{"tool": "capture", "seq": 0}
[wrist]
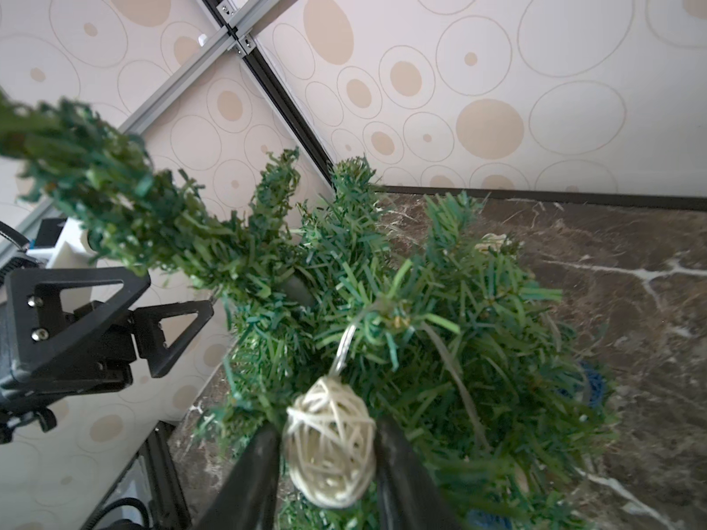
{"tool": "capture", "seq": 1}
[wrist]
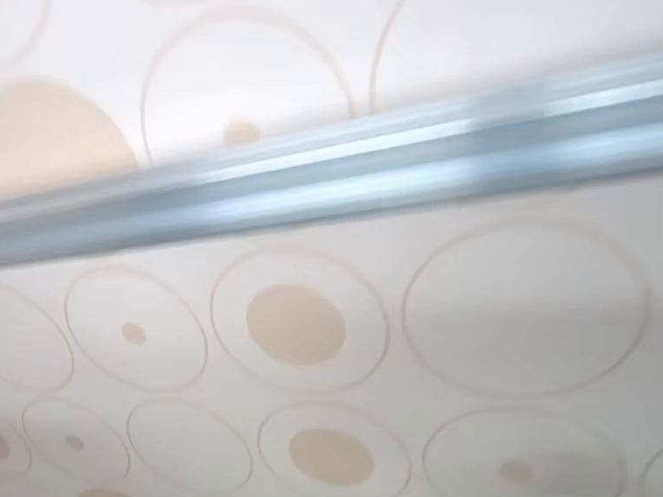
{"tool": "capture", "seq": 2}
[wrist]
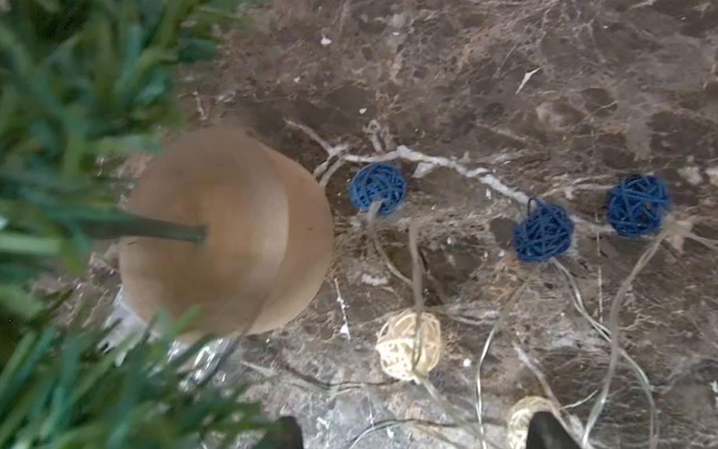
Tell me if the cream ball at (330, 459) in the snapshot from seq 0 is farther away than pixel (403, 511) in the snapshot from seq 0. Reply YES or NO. YES.
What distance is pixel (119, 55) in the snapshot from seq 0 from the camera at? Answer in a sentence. Measured from the camera, pixel (119, 55) in the snapshot from seq 0 is 49.2 cm away.
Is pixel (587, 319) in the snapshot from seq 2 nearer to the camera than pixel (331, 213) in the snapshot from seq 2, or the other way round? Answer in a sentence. From the camera's viewpoint, the closer of pixel (331, 213) in the snapshot from seq 2 and pixel (587, 319) in the snapshot from seq 2 is pixel (587, 319) in the snapshot from seq 2.
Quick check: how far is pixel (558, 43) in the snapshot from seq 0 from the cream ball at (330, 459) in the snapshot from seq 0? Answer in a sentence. Pixel (558, 43) in the snapshot from seq 0 and the cream ball at (330, 459) in the snapshot from seq 0 sit about 48.0 cm from each other.
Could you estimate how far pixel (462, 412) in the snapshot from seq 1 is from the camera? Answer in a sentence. Pixel (462, 412) in the snapshot from seq 1 has a depth from the camera of 36.2 cm.
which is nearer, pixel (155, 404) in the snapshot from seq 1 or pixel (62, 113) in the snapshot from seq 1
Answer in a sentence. The nearer to the camera, of pixel (155, 404) in the snapshot from seq 1 and pixel (62, 113) in the snapshot from seq 1, is pixel (62, 113) in the snapshot from seq 1.
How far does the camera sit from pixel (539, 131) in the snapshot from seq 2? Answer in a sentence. The depth of pixel (539, 131) in the snapshot from seq 2 is 20.5 cm.
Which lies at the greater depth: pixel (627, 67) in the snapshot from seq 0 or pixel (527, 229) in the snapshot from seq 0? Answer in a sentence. Looking at pixel (627, 67) in the snapshot from seq 0 and pixel (527, 229) in the snapshot from seq 0, the one further back is pixel (527, 229) in the snapshot from seq 0.
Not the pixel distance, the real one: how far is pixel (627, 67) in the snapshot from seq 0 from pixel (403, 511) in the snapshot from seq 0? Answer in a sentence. The distance separating pixel (627, 67) in the snapshot from seq 0 and pixel (403, 511) in the snapshot from seq 0 is roughly 48.6 cm.
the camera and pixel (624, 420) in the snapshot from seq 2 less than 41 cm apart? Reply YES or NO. YES.
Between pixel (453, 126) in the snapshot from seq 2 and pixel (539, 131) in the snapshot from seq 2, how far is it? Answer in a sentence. The distance from pixel (539, 131) in the snapshot from seq 2 to pixel (453, 126) in the snapshot from seq 2 is 4.9 cm.
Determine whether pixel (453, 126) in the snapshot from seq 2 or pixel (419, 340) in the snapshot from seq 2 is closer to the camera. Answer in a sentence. Looking at pixel (453, 126) in the snapshot from seq 2 and pixel (419, 340) in the snapshot from seq 2, the camera sits closer to pixel (419, 340) in the snapshot from seq 2.
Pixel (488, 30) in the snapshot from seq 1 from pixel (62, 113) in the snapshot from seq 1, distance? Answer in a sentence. The direct distance between pixel (488, 30) in the snapshot from seq 1 and pixel (62, 113) in the snapshot from seq 1 works out to 19.7 cm.
